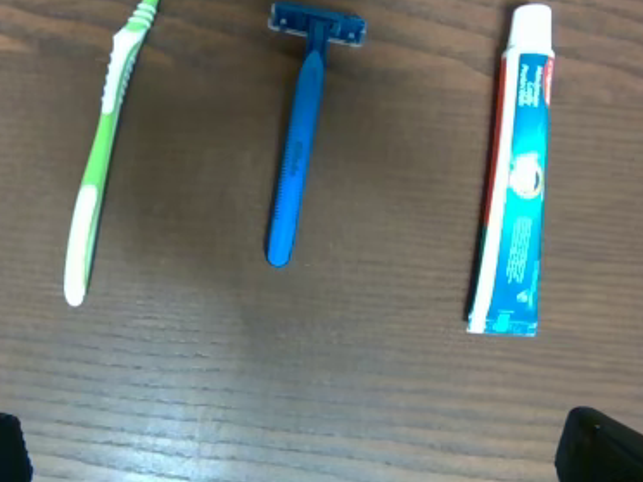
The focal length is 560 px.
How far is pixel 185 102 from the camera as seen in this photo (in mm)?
242

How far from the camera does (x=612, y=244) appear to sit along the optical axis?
0.889 feet

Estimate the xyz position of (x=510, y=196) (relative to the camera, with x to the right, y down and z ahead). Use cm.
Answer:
(8.0, -1.9, 24.6)

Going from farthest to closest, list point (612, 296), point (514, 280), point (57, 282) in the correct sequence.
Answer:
point (612, 296) > point (514, 280) > point (57, 282)

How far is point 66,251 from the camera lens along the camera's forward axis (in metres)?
0.231

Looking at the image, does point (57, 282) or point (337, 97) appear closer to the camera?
point (57, 282)

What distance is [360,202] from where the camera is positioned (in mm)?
252

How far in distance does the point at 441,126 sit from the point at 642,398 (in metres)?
0.156

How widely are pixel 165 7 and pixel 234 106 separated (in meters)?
0.053

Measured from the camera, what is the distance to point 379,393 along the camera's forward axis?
0.818ft

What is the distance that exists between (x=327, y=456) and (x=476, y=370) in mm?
77

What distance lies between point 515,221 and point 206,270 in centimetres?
13.4

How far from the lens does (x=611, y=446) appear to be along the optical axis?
84 mm

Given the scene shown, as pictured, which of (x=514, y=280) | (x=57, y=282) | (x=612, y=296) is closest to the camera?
(x=57, y=282)

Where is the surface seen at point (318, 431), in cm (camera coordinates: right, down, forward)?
(-0.2, 8.3, 24.4)

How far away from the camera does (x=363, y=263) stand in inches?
9.89

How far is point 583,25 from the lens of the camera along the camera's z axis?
27.5cm

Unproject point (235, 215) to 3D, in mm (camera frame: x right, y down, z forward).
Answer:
(-38, -11, 243)

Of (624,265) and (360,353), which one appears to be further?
(624,265)

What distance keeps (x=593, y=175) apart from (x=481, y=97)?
2.54 inches

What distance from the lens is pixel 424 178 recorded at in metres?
0.258

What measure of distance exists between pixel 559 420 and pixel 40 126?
264 mm

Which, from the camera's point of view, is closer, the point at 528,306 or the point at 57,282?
the point at 57,282
